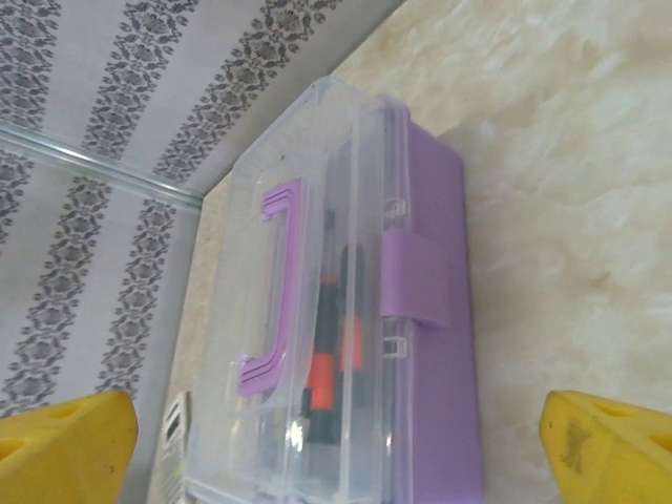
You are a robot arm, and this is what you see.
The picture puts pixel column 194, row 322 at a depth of 71.4 cm.
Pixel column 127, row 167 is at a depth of 83.9 cm.
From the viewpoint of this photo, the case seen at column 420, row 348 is 22.3 cm away.
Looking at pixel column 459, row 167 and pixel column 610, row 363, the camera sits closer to pixel column 610, row 363.
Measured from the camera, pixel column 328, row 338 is 21.6 cm away.
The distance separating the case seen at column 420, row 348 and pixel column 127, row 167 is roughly 80.9 cm.
